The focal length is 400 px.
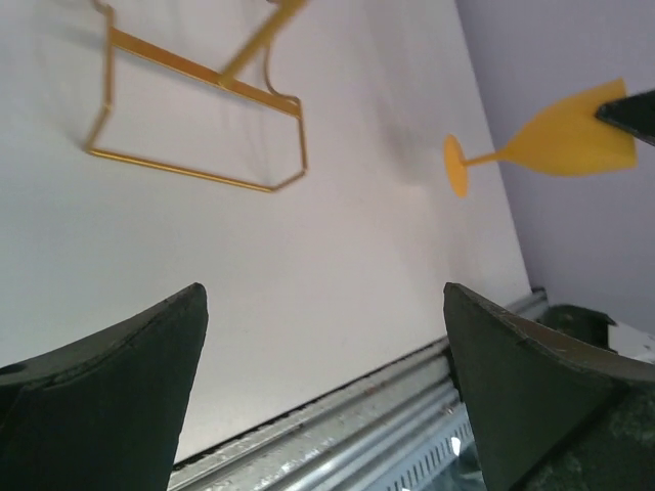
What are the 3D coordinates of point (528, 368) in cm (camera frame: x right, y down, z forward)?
(4.4, 2.7, 8.7)

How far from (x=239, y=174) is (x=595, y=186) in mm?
674

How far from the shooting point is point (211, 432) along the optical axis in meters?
0.271

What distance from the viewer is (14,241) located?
21.8 cm

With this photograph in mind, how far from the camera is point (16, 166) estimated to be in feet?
0.741

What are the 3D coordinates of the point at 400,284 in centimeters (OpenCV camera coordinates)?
(8.1, 4.5, 46.2)

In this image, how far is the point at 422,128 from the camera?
1.923ft

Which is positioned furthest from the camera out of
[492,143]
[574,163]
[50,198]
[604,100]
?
[492,143]

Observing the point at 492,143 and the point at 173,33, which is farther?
the point at 492,143

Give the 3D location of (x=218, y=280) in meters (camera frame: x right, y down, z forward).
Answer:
(-0.084, 0.026, 0.300)

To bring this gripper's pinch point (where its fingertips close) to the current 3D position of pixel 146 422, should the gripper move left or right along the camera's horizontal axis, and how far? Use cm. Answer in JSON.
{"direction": "left", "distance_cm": 4.4}

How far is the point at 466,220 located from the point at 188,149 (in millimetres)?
451

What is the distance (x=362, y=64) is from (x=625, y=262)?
1.885 ft

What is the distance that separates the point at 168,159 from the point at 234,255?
87mm

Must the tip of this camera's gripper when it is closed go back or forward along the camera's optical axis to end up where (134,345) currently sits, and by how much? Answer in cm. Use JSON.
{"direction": "back", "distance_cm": 5.6}

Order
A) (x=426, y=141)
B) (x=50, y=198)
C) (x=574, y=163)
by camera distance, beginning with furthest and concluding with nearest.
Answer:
(x=426, y=141) > (x=574, y=163) > (x=50, y=198)

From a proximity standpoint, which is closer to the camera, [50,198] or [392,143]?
[50,198]

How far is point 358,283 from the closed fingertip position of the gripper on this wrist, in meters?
0.265

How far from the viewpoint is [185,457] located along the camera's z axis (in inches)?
10.07

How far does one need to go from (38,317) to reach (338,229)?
261 millimetres

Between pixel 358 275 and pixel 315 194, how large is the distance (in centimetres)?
9.4

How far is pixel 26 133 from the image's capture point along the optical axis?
0.233m

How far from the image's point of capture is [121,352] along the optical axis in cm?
8.8

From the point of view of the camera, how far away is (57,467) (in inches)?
2.75

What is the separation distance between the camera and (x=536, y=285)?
0.797 meters

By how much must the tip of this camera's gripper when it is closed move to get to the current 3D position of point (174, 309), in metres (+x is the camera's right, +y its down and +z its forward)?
(-0.044, 0.000, -0.031)
